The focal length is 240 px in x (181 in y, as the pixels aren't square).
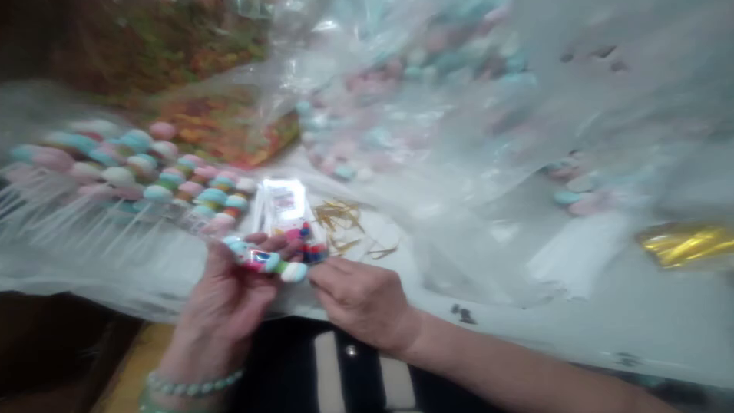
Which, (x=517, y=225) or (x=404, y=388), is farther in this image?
(x=517, y=225)

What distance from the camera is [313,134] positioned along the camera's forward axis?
0.355 meters

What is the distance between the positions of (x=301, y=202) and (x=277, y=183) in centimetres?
5.4

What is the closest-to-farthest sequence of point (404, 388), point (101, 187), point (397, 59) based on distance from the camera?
point (404, 388) < point (101, 187) < point (397, 59)

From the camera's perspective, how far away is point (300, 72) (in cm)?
35.1

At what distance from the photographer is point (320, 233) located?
33.0 cm

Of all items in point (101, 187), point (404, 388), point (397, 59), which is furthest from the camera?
point (397, 59)

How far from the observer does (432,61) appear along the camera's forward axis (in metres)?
0.351

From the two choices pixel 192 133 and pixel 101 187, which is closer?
pixel 101 187

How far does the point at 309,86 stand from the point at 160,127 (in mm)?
218

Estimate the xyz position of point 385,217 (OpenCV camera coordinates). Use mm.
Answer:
(23, 21, 345)

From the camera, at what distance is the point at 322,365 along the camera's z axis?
0.717 feet

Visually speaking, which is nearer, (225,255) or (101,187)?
(225,255)

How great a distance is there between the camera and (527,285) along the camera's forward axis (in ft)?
1.047

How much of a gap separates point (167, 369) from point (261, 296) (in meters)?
0.097

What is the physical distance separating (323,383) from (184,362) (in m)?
0.120

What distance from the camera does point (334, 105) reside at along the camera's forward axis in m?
0.352

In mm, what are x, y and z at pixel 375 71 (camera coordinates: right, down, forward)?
(9, -233, 343)

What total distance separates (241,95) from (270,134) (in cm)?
12.6

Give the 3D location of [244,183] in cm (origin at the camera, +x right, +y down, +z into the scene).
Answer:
(-17.7, -4.4, 34.0)

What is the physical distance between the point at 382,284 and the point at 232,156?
31.5 cm

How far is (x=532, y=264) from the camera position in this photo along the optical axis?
1.092 ft

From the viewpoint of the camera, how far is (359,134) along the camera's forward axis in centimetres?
35.7
